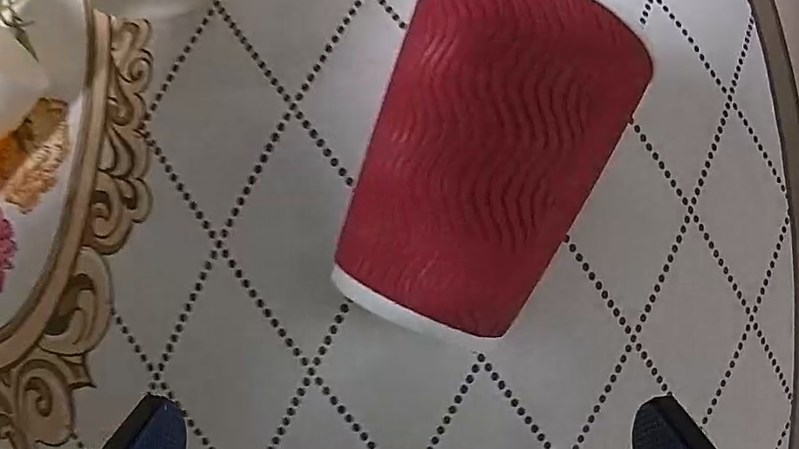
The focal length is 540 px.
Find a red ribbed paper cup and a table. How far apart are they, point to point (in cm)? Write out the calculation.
Red ribbed paper cup: at (490, 151), depth ≈ 14.1 cm
Table: at (283, 89), depth ≈ 20.9 cm
Difference in the image plane ≈ 8.3 cm
Depth difference = 20.9 - 14.1 = 6.8 cm
Total distance = √(difference in the image plane² + depth difference²) = √(8.3² + 6.8²) = 10.7 cm
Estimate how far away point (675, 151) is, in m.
0.217
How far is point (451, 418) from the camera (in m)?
0.211
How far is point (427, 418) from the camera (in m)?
0.210
